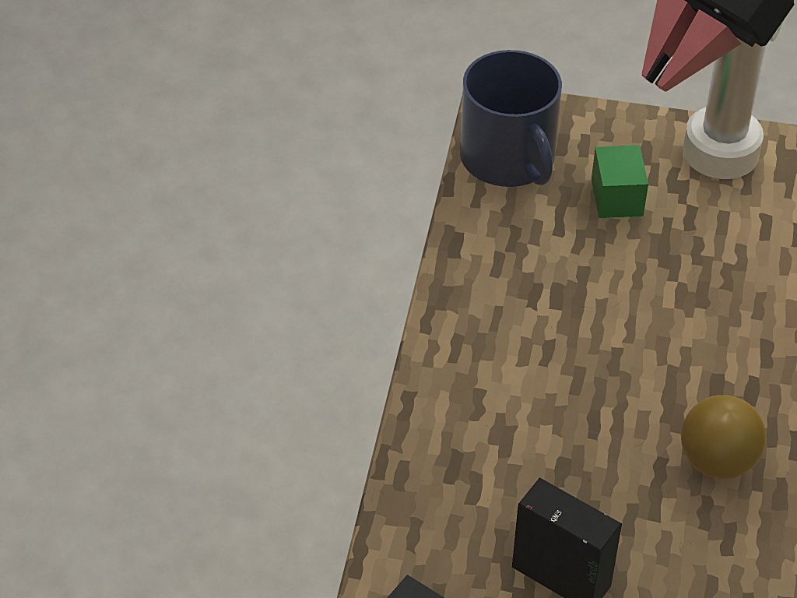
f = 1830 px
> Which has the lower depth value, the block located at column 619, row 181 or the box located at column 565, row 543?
the box
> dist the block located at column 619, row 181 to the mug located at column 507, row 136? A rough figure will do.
11cm
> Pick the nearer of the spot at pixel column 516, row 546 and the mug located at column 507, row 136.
the spot at pixel column 516, row 546
